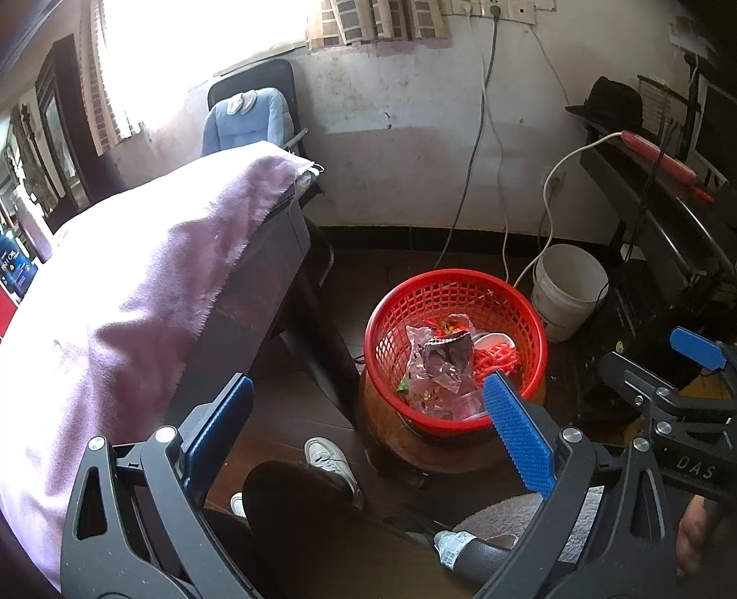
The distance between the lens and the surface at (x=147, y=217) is 18 cm.
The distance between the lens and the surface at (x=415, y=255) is 124 cm.
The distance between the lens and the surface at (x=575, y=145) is 70 cm.
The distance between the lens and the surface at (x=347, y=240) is 131 cm.
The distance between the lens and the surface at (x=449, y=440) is 38 cm.
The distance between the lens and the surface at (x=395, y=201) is 110 cm.
